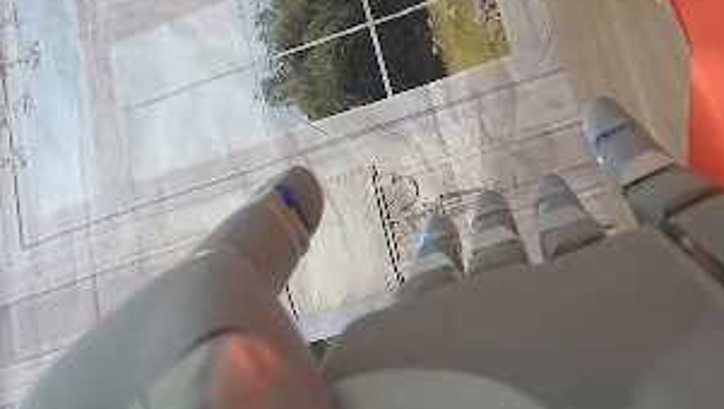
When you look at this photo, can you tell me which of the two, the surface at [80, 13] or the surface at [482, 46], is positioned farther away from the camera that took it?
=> The surface at [80, 13]
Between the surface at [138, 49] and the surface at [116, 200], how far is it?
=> Approx. 6.0 in
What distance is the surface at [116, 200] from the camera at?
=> Approx. 22.5 in
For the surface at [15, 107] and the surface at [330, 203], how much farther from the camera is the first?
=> Approx. 3.3 in
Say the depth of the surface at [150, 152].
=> Approx. 22.4 in
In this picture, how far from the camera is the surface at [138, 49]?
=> Approx. 22.9 in
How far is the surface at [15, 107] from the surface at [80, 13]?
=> Approx. 4.8 in
